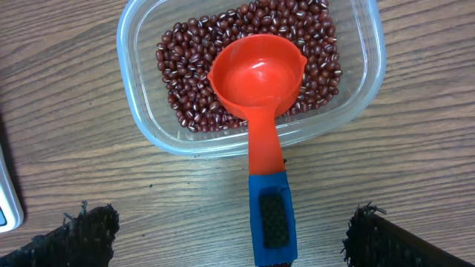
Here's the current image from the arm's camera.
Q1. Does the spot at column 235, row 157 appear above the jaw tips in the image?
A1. Yes

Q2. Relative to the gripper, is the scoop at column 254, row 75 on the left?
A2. No

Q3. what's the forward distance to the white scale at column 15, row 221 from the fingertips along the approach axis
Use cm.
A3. 10.9 cm

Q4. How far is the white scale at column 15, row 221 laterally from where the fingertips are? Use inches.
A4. Left: 8.7 in

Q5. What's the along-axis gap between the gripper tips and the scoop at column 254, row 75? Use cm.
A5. 11.0 cm

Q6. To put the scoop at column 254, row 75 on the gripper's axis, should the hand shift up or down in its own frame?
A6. Up

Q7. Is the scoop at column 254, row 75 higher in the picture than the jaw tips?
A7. Yes

